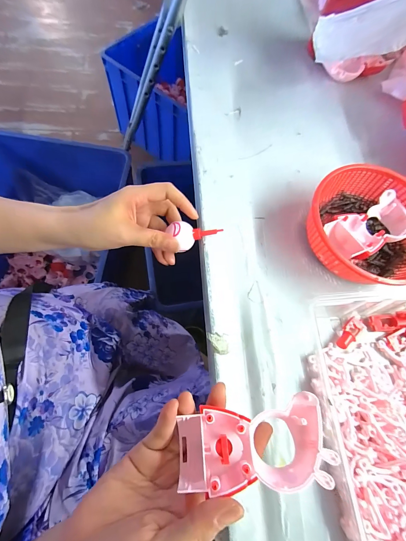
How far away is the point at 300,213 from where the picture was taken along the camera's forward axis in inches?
12.62

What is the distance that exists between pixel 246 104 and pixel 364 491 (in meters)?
0.457

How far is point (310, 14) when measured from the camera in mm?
500

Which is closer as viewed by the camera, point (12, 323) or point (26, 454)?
point (26, 454)

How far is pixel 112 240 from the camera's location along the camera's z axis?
10.43 inches

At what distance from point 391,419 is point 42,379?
353 mm

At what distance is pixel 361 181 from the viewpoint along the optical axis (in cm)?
31.1

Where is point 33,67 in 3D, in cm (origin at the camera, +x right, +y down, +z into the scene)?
(-96.6, -114.9, 144.6)

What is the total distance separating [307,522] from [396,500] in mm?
70

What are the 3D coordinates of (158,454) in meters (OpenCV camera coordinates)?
(-0.034, 0.139, 0.184)

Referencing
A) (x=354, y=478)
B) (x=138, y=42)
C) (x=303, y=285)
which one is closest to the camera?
(x=354, y=478)

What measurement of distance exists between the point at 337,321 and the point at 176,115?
0.945 metres

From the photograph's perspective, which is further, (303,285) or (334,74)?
(334,74)

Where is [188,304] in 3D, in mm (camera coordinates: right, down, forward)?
(-40, 91, 662)

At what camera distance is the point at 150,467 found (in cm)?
18.1

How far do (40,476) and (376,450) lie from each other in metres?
0.329

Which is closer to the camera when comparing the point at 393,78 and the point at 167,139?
the point at 393,78

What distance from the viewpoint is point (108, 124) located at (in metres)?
1.324

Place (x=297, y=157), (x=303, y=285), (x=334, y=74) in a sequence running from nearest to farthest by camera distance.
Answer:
(x=303, y=285), (x=297, y=157), (x=334, y=74)

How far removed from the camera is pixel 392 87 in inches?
15.88

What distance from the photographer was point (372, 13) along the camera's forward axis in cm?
28.9

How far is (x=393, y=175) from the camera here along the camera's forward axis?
11.68 inches

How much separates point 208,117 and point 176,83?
120.0cm
